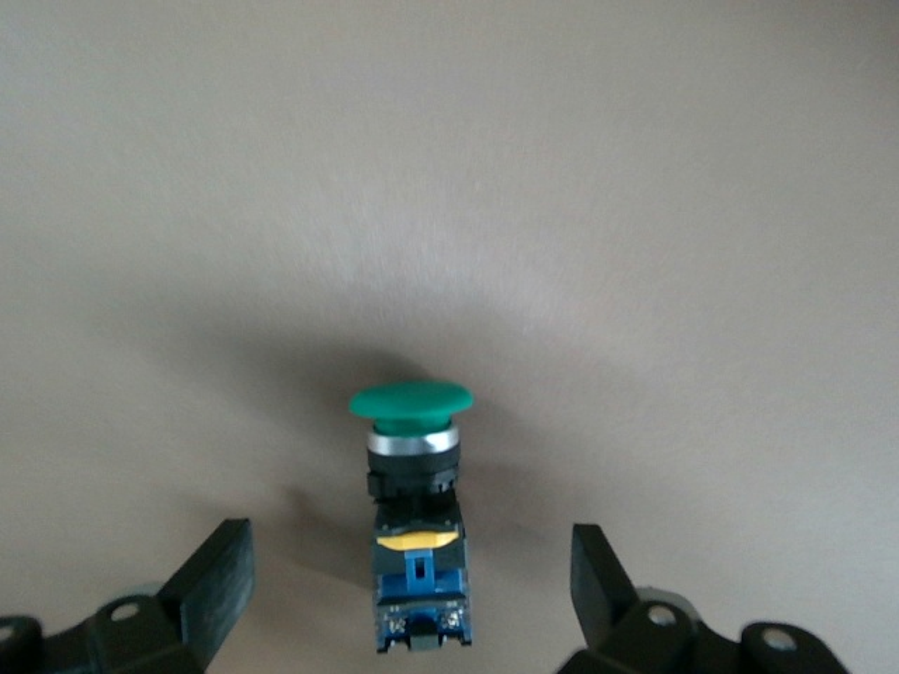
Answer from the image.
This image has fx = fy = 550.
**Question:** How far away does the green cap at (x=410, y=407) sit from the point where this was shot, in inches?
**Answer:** 6.6 in

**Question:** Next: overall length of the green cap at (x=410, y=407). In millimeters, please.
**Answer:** 37 mm

